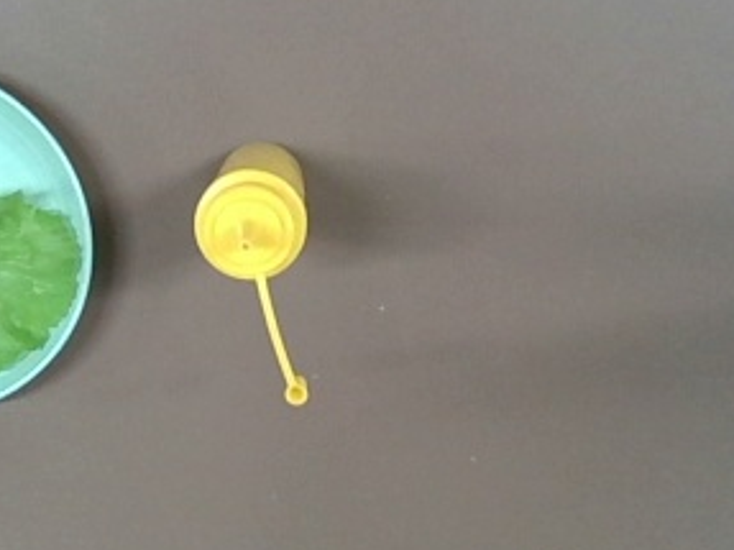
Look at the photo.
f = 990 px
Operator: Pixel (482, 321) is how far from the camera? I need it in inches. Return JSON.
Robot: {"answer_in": 22.9}
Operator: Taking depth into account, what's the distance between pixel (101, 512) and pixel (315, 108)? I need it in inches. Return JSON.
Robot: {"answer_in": 10.8}
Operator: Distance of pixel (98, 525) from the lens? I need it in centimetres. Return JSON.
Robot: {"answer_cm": 59.8}
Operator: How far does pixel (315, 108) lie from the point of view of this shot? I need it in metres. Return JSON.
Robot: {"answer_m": 0.543}
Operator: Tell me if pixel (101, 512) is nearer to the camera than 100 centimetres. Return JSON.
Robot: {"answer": true}
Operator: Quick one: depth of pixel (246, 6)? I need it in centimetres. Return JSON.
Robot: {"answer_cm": 52.7}
